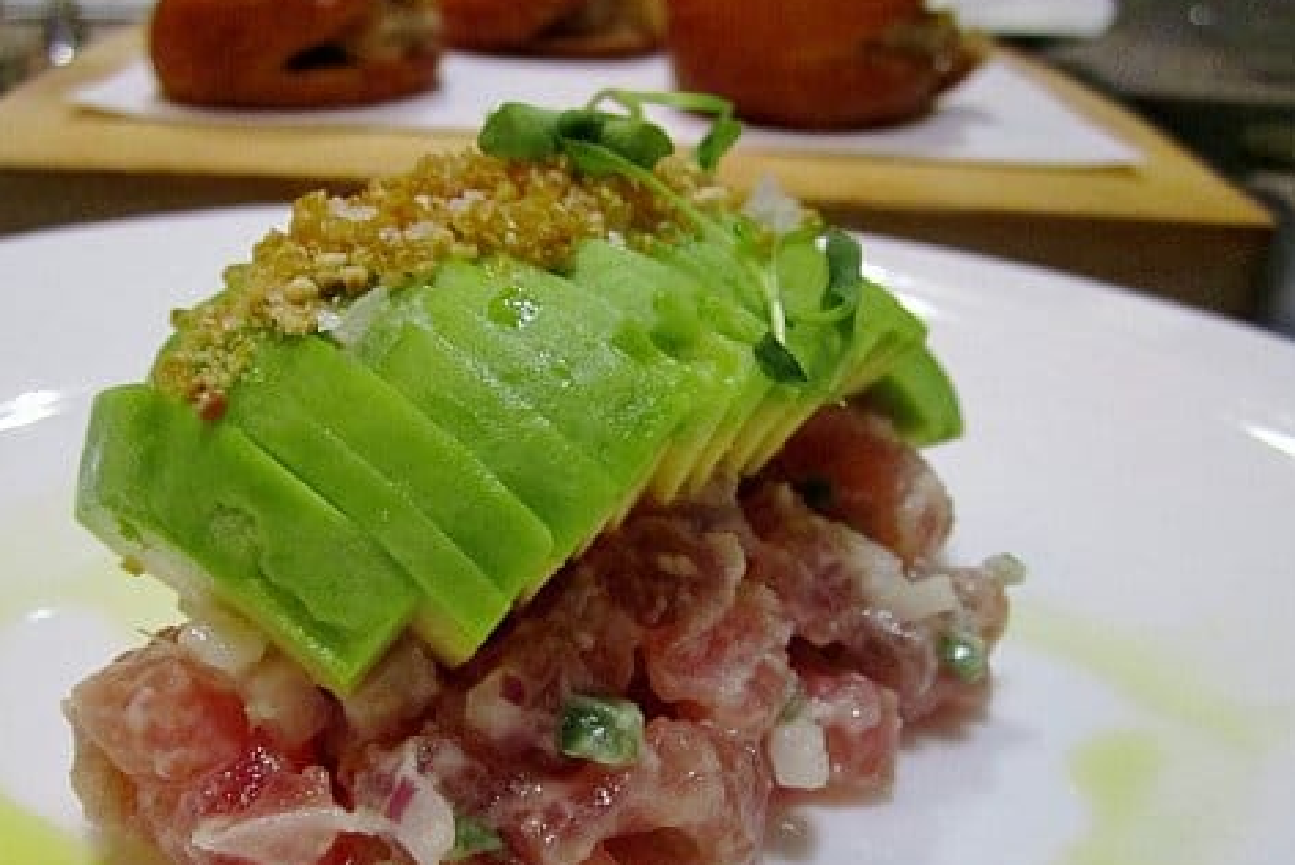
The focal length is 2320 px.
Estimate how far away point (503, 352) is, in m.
0.220
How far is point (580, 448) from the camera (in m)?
0.218
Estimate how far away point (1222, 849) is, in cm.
23.5
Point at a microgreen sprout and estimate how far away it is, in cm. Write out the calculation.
Position in the image: (637, 160)
Endpoints: (508, 102), (846, 328)
Span in the image = √((846 - 508)² + (328 - 102)²) = 407 px
Real span ≈ 4.3 cm
Distance = focal length · real span / span in the image = 2320 · 4.3 / 407 = 24.5 cm
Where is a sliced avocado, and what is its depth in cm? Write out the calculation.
Position in the image: (240, 531)
Endpoints: (89, 427), (390, 641)
Span in the image = √((390 - 89)² + (641 - 427)²) = 369 px
Real span ≈ 3.5 cm
Distance = focal length · real span / span in the image = 2320 · 3.5 / 369 = 22.0 cm
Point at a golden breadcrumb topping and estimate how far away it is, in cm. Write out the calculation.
Position in the image: (407, 251)
Endpoints: (160, 355), (687, 163)
Span in the image = √((687 - 160)² + (355 - 163)²) = 561 px
Real span ≈ 5.6 cm
Distance = focal length · real span / span in the image = 2320 · 5.6 / 561 = 23.2 cm
